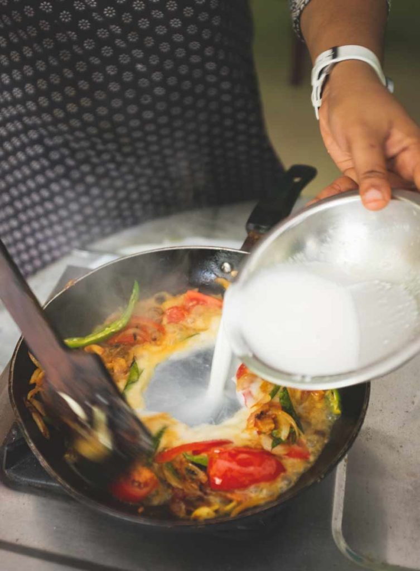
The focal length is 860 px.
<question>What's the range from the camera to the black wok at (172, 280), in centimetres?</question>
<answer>~75.0 cm</answer>
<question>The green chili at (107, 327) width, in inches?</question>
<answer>~0.4 in</answer>
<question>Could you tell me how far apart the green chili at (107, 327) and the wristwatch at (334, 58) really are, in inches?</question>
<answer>~10.9 in</answer>
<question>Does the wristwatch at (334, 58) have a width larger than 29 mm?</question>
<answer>Yes</answer>
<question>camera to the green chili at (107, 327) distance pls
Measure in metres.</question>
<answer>~0.702 m</answer>
